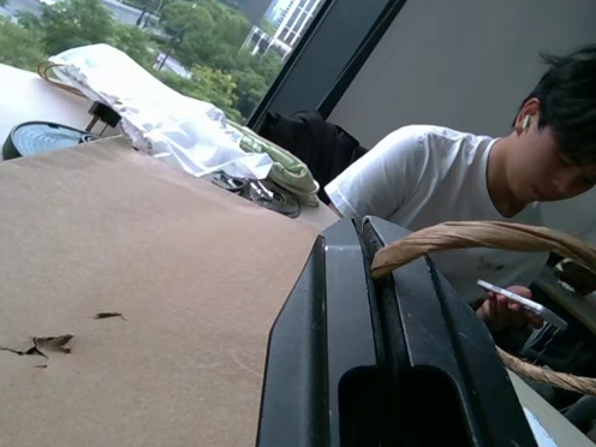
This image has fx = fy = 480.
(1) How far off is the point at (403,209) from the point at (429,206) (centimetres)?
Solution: 4.9
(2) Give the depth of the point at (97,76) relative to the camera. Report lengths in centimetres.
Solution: 64.0
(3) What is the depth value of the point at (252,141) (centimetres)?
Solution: 70.2
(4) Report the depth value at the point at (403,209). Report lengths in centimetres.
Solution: 86.7
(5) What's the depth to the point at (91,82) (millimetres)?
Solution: 622
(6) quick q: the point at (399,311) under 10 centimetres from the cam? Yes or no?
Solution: Yes.
